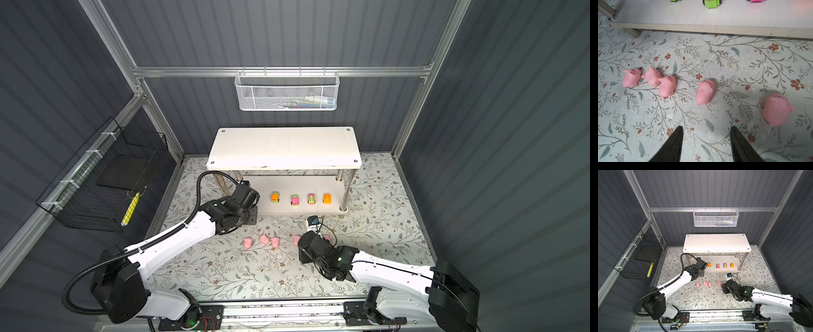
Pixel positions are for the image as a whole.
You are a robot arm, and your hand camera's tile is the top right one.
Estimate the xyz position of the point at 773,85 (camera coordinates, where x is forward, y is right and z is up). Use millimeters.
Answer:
(162, 123, -8)

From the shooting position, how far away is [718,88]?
18.6cm

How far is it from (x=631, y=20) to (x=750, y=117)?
31.4cm

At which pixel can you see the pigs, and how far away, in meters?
[705,91], 0.165 meters

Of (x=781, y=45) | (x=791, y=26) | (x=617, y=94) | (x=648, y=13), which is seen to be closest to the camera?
(x=791, y=26)

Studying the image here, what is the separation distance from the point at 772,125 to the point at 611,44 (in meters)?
0.489

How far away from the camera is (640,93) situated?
0.232m

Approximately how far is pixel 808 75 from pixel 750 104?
0.108 m

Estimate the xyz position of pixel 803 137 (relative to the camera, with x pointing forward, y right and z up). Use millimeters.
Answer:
(136, 148, -80)

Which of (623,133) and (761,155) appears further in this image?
(623,133)

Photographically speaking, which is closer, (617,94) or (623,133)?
(623,133)

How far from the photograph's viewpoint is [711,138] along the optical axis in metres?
0.168

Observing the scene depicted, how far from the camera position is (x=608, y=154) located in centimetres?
21.2

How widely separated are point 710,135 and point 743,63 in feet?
0.481

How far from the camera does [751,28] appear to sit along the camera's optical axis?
0.431ft

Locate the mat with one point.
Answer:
[722,63]

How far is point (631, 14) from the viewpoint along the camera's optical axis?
21.2 centimetres

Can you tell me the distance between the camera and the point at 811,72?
15.2cm

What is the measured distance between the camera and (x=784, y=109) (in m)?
0.129
